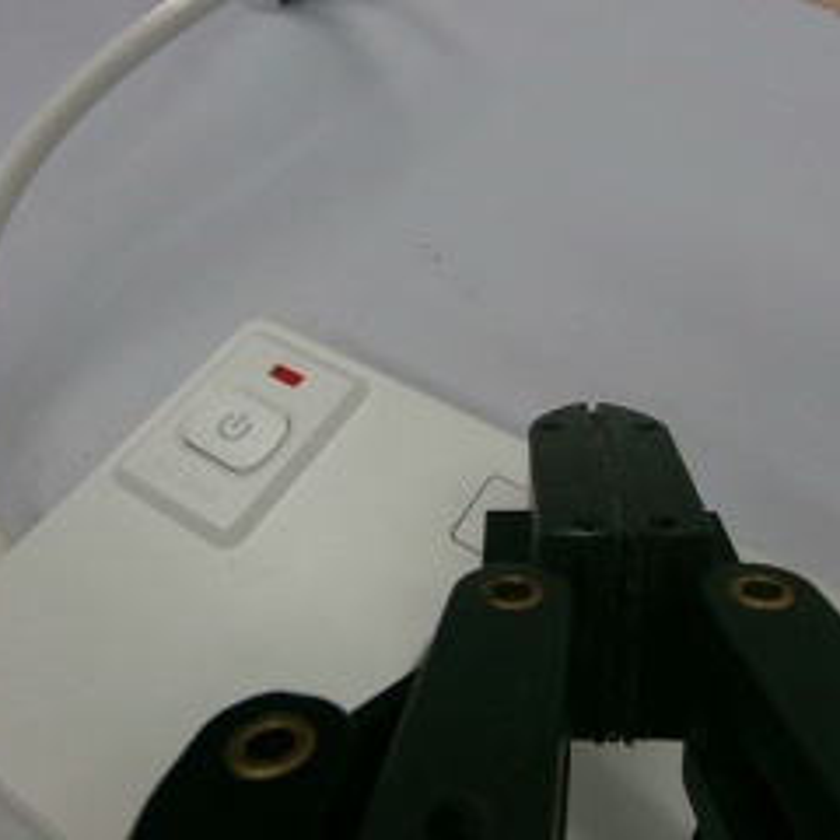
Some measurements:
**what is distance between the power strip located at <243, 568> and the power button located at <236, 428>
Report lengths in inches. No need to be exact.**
They're about 1 in apart.

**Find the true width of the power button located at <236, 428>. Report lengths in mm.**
I'd put it at 13 mm.

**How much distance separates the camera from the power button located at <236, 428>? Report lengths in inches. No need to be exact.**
5 in from the camera.

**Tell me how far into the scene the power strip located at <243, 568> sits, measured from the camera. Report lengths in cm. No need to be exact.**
Its depth is about 12 cm.

